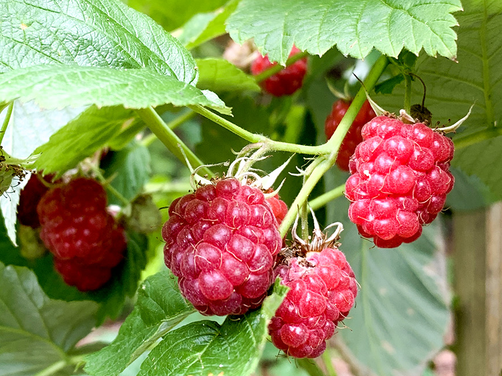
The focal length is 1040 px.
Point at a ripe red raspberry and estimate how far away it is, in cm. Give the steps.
Pixel: (398, 180)
Opposite edges: (379, 245), (414, 122)
Apparent size = sqrt((414 - 379)^2 + (245 - 122)^2) = 128 px
Physical size: about 2.2 cm
Distance = focal length * physical size / apparent size = 1040 * 2.2 / 128 = 17.9 cm
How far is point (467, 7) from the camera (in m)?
0.192
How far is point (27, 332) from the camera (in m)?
0.242
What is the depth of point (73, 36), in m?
0.163
